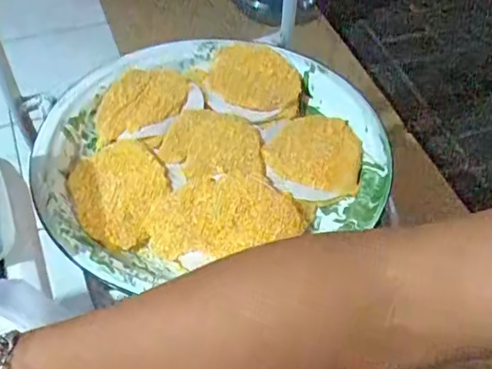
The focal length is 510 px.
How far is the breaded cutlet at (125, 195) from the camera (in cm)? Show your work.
Edge pixels: (119, 140), (118, 251)
Real span ≈ 11.6 cm
Apparent span = √((119 - 118)² + (251 - 140)²) = 111 px
Depth = focal length × real span / apparent span = 510 × 11.6 / 111 = 53.3 cm
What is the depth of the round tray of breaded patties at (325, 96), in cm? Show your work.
Edge pixels: (34, 203), (373, 109)
Real span ≈ 40.2 cm
Apparent span = √((373 - 34)² + (203 - 109)²) = 352 px
Depth = focal length × real span / apparent span = 510 × 40.2 / 352 = 58.2 cm
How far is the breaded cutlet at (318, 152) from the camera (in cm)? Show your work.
Edge pixels: (263, 156), (362, 156)
Real span ≈ 11.3 cm
Apparent span = 362 - 263 = 99 px
Depth = focal length × real span / apparent span = 510 × 11.3 / 99 = 58.2 cm
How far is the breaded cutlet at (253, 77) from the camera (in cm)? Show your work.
Edge pixels: (206, 79), (300, 79)
Real span ≈ 11.7 cm
Apparent span = 300 - 206 = 94 px
Depth = focal length × real span / apparent span = 510 × 11.7 / 94 = 63.5 cm
